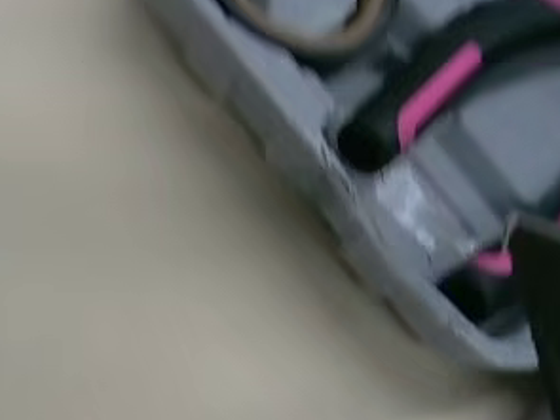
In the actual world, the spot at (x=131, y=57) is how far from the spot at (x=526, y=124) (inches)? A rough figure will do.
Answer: 4 inches
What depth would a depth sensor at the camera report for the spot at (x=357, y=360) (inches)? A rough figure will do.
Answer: 6 inches
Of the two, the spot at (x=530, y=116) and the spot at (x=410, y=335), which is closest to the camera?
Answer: the spot at (x=410, y=335)
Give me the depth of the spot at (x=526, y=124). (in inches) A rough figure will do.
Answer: 7 inches
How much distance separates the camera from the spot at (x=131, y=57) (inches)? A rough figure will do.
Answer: 6 inches
